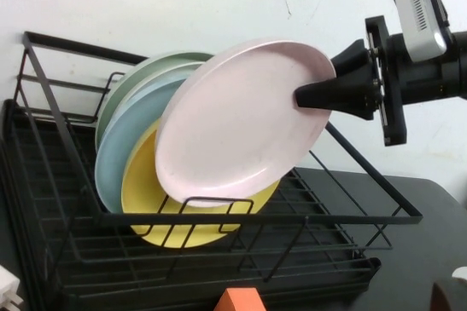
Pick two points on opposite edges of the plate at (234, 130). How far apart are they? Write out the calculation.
Real size ≈ 19.1 cm
Opposite edges: (169, 194), (314, 49)
Size in pixels = sqrt((314 - 169)^2 + (194 - 49)^2) = 205 px
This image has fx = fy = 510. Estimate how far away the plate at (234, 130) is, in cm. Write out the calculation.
Depth = focal length * real size / size in pixels = 510 * 19.1 / 205 = 47.5 cm
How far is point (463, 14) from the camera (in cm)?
93.3
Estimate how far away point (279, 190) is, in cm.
83.3
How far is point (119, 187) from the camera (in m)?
0.509
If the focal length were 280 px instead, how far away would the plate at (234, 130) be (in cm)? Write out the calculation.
Depth = focal length * real size / size in pixels = 280 * 19.1 / 205 = 26.1 cm
